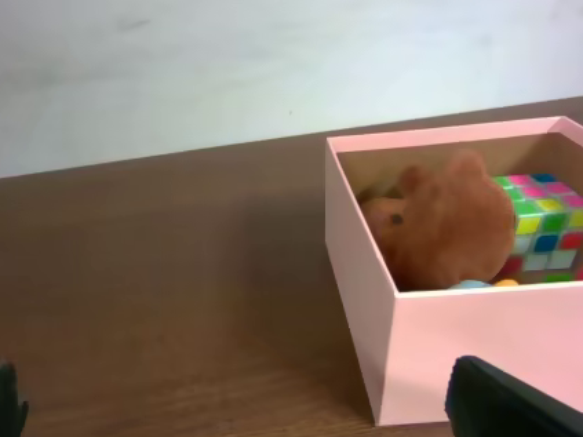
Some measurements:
- the brown plush toy at pixel (441,229) distance from viewpoint (m): 0.295
- the pastel puzzle cube at pixel (556,211) sideways distance from gripper (m): right: 0.228
- TCP to the pastel puzzle cube at pixel (556,211) along tool axis (m): 0.221
- end effector lateral offset to the brown plush toy at pixel (441,229) (m): right: 0.134
